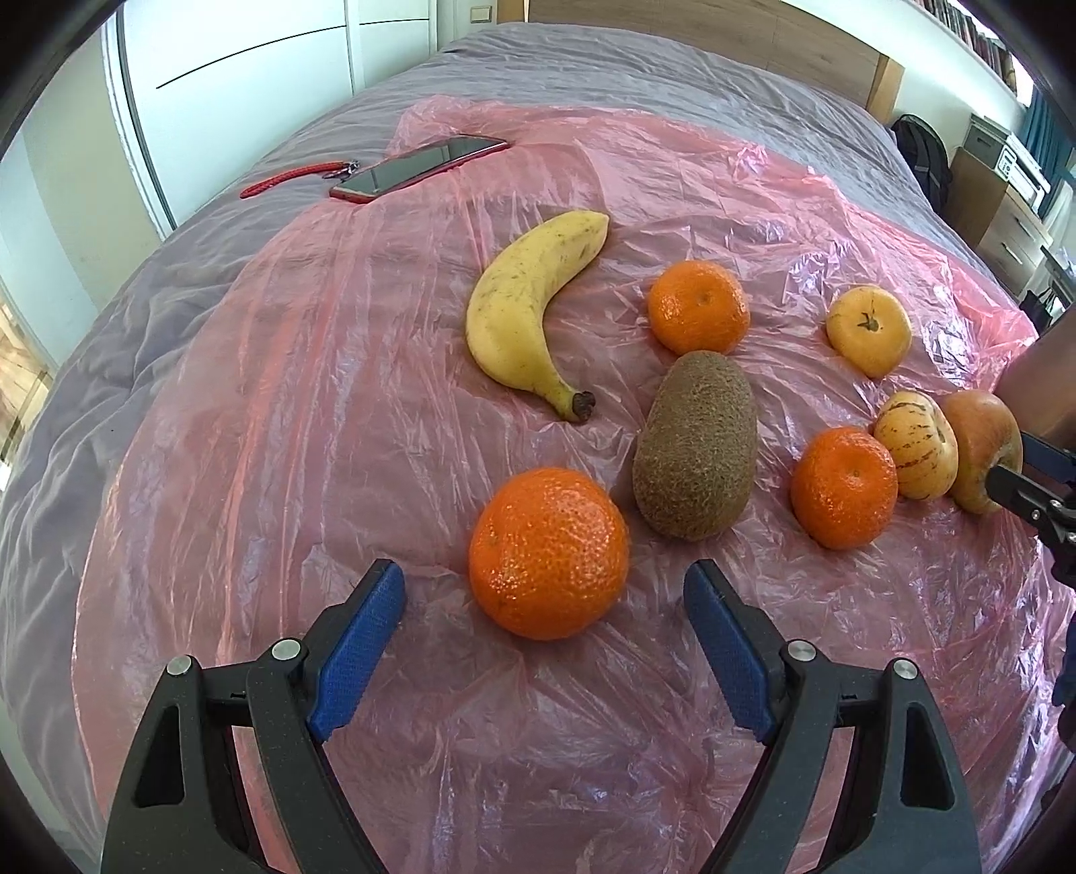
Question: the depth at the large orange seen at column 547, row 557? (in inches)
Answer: 3.8 inches

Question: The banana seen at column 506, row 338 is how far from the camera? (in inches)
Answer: 5.8 inches

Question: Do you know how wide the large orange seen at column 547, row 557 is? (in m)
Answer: 0.044 meters

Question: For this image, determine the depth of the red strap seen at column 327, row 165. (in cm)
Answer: 28.0 centimeters

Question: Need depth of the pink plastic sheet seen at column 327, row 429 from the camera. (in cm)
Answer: 13.3 centimeters

